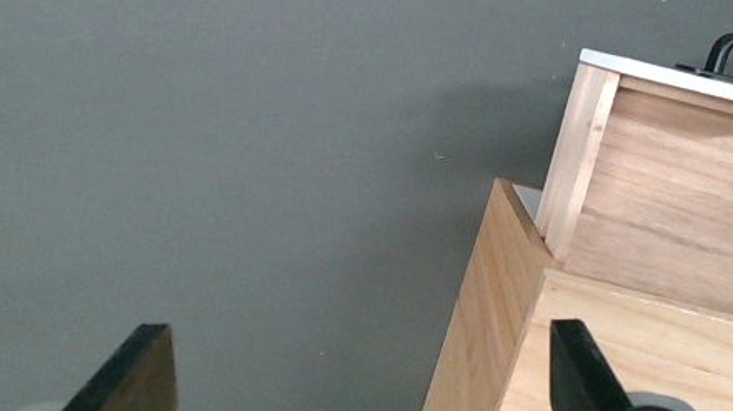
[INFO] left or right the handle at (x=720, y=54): Right
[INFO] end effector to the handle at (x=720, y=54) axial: 25.7 centimetres
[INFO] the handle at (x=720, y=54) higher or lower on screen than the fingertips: Higher
